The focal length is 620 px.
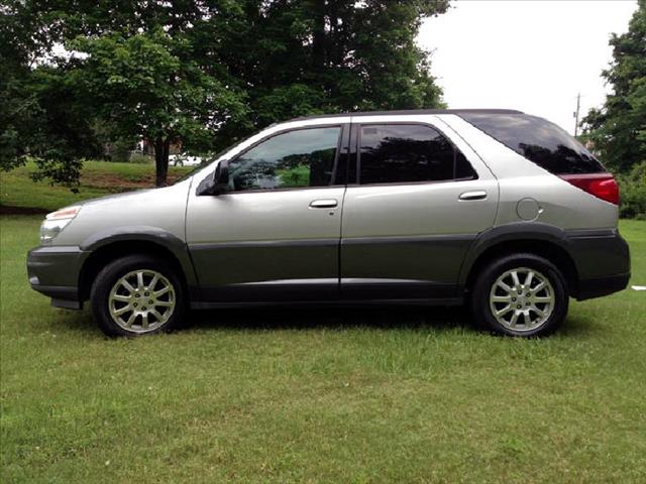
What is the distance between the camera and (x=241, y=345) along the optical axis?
4887 millimetres

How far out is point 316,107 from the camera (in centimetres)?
1878

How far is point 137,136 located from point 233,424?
14.9m

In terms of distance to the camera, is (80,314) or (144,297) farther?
(80,314)

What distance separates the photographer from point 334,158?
5121mm

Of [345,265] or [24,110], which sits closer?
[345,265]

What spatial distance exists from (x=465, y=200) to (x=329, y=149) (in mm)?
1188

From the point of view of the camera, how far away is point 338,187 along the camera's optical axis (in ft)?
16.6

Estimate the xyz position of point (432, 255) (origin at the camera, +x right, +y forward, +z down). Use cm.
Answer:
(88, 498, 11)

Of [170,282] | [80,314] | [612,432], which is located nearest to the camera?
[612,432]

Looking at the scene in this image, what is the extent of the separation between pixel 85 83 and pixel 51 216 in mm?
12150

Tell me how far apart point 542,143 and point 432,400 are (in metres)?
2.50

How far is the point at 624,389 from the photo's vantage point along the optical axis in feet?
12.8

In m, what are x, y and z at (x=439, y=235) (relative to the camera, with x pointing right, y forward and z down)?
(0.94, 4.97, -0.05)

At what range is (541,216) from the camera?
4.93 m

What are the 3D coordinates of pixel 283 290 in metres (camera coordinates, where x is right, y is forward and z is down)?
(-0.33, 5.06, 0.40)

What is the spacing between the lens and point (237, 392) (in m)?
3.87

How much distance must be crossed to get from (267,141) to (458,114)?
1.62 metres

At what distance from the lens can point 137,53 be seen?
15500 mm

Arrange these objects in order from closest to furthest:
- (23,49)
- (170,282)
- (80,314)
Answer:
(170,282) < (80,314) < (23,49)

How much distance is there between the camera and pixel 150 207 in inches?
201

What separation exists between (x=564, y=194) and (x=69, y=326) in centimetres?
443
